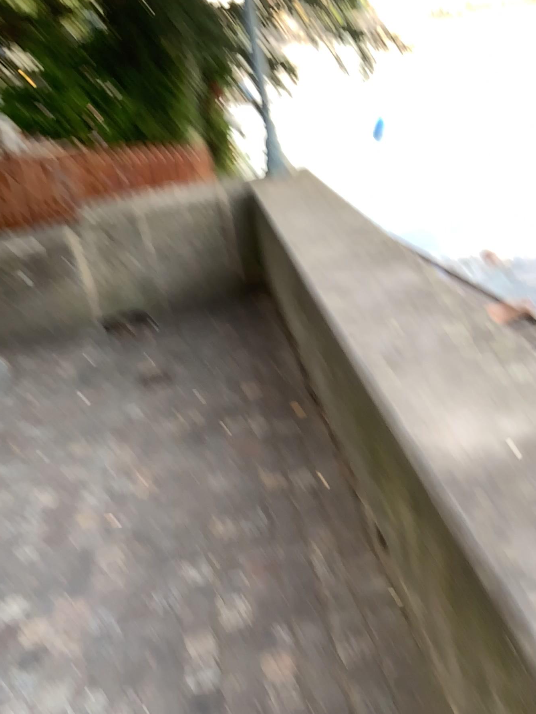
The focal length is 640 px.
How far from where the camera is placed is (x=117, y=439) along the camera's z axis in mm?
3040

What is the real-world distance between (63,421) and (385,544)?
1984 mm

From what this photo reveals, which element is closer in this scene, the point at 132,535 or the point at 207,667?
the point at 207,667

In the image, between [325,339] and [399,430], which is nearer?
[399,430]

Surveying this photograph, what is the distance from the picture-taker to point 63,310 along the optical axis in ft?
14.6

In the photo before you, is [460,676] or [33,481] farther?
[33,481]

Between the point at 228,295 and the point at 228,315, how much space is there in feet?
1.24

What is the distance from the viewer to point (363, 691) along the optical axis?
1638 mm

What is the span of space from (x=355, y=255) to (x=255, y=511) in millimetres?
1036

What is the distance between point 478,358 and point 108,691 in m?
1.35

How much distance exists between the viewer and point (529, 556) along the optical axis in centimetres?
104

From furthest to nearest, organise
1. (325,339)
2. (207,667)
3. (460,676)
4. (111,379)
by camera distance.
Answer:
(111,379)
(325,339)
(207,667)
(460,676)

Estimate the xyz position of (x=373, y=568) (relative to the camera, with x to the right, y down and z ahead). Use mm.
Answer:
(329, 662, 2018)

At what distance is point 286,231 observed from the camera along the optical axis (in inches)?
117

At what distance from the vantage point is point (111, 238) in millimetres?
4311

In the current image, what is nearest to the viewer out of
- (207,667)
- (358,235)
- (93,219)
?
(207,667)

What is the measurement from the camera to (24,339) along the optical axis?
4424 millimetres

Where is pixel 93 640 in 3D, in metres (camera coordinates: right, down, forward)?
(-0.53, 0.86, 1.95)

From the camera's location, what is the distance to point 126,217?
429cm

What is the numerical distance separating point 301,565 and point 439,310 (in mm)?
921

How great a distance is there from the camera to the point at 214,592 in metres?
2.04

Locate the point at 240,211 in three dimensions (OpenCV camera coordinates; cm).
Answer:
(-18, -98, 432)

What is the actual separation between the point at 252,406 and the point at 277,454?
0.46 meters
